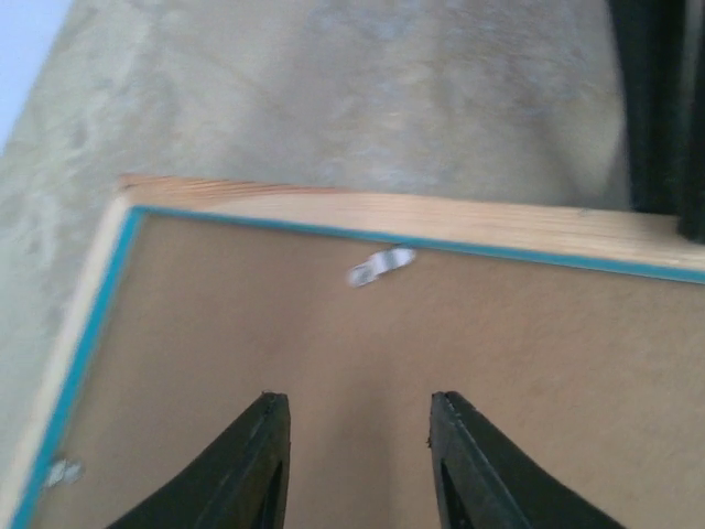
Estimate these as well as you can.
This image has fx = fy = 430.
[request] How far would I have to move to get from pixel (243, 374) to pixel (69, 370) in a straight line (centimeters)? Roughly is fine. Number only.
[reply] 10
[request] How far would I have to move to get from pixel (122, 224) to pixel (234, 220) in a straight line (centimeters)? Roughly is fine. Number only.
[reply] 7
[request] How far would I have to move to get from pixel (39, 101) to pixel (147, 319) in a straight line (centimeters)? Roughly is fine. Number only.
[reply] 20
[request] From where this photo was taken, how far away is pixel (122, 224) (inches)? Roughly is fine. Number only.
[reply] 8
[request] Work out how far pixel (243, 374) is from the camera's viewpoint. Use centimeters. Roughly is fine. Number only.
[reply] 17
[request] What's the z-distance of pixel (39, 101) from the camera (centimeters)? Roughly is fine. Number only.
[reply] 29
